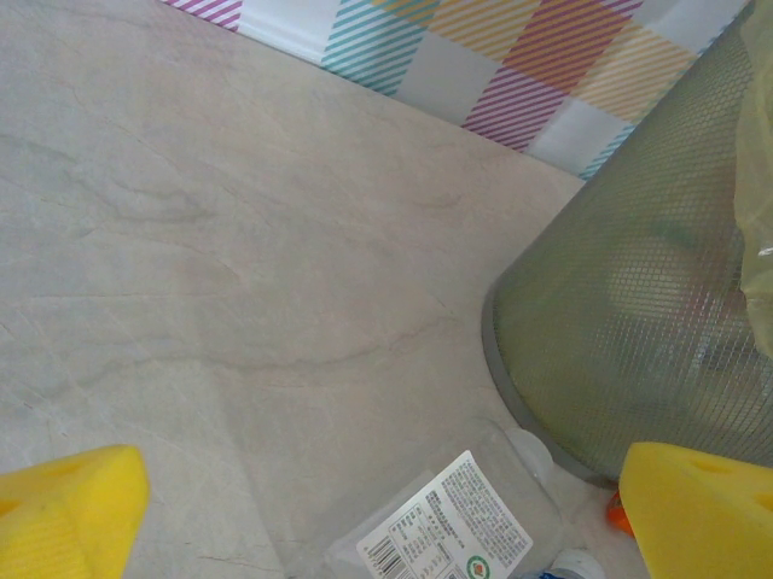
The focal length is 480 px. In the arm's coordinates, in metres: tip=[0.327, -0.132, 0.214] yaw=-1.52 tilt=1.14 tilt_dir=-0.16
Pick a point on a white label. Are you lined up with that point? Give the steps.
White label: at (454, 531)
Spot straight below the gripper: (221, 575)
Gap right in the picture ≈ 0.105 m
Gap up in the picture ≈ 0.019 m
Picture right, in the arm's axes = (cos(yaw), sin(yaw)) = (cos(-1.52), sin(-1.52)) = (0.051, -0.999)
Picture up, in the arm's axes = (-sin(yaw), cos(yaw)) = (0.999, 0.051)
Move = gap right × picture right + gap up × picture up = 0.105 × (0.051, -0.999) + 0.019 × (0.999, 0.051) = (0.024, -0.104) m
Target = tip + move = (0.327, -0.132) + (0.024, -0.104) = (0.351, -0.236) m
Length of the move = √(0.024² + (-0.104)²) = 0.107 m
Lined up (within 0.02 m)? 0.107 ≥ 0.02, so no
